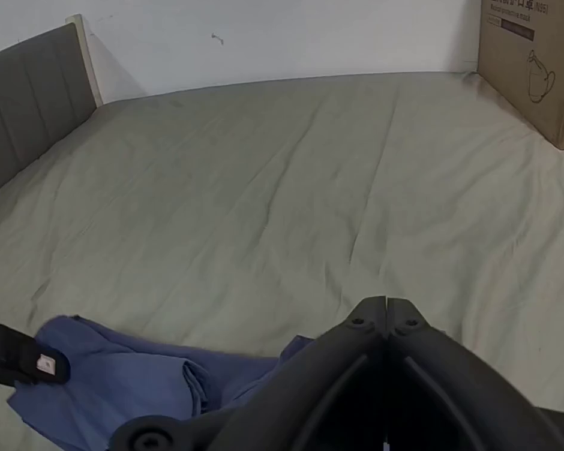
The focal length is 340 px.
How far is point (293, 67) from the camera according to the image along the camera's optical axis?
3.634 feet

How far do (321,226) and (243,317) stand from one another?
0.18 m

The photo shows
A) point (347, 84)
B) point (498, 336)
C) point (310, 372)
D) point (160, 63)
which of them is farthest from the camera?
point (160, 63)

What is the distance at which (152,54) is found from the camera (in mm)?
1155

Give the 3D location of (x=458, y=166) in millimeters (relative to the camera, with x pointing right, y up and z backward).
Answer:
(314, 101, -548)

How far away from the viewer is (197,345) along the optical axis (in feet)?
1.25

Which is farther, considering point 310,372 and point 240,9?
point 240,9

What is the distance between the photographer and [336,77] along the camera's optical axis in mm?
1046

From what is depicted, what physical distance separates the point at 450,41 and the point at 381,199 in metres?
0.83

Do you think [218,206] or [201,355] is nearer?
[201,355]

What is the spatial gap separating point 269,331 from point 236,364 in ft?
0.17

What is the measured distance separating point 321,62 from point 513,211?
2.885 feet

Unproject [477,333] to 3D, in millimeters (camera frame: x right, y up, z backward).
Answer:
(196, -125, -313)

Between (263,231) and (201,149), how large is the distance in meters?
0.35

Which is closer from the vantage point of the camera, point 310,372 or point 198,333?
point 310,372

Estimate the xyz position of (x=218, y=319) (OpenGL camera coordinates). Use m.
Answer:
(-0.079, -0.112, -0.403)

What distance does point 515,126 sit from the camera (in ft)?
2.06

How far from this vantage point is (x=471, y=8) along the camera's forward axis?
848 mm

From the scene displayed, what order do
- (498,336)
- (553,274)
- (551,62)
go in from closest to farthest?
(498,336) → (553,274) → (551,62)

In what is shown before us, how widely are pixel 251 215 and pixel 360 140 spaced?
0.29 metres

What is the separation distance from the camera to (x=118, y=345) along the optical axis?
15.38 inches

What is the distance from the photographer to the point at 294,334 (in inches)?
14.56

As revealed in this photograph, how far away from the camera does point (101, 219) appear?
611 mm
